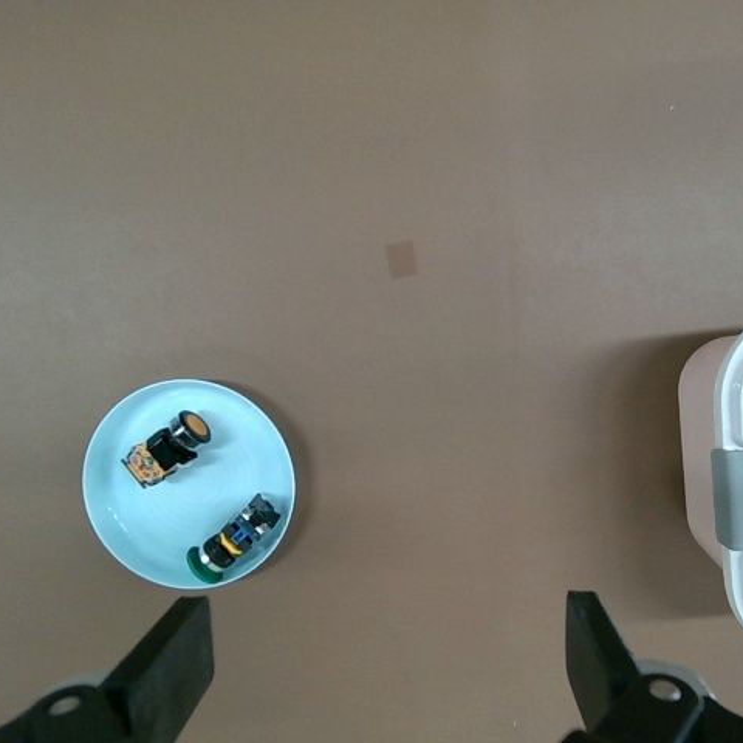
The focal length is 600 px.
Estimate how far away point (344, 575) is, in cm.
54.0
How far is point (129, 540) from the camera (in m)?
0.538
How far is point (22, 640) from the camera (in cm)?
54.8
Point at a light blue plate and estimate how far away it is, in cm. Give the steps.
Position in the image: (149, 527)
Edge pixels: (112, 408), (264, 559)
Apparent size = √((264 - 112)² + (559 - 408)²) = 214 px
Physical size ≈ 18.6 cm
Distance from the camera = focal length · physical size / apparent size = 600 · 18.6 / 214 = 52.1 cm
